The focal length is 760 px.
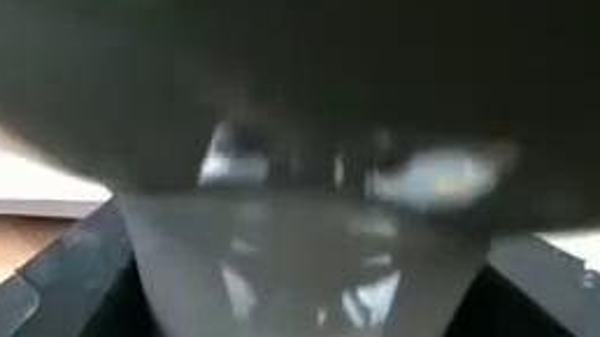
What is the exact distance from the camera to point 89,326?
66 mm

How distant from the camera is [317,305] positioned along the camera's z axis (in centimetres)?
6.6

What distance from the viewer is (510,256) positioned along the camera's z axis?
0.081 metres

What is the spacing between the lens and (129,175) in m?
0.059

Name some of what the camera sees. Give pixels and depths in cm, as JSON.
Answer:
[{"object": "frosted-white lightbulb", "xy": [282, 314], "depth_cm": 6.7}]

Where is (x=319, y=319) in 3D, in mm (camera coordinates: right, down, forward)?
(1, 13, 67)

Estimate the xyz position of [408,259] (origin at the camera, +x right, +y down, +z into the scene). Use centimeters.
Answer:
(0.8, 0.7, 6.4)

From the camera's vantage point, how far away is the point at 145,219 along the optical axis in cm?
6.4

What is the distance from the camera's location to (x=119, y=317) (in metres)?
0.074

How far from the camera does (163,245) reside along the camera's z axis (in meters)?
0.065

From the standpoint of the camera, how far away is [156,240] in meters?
0.066
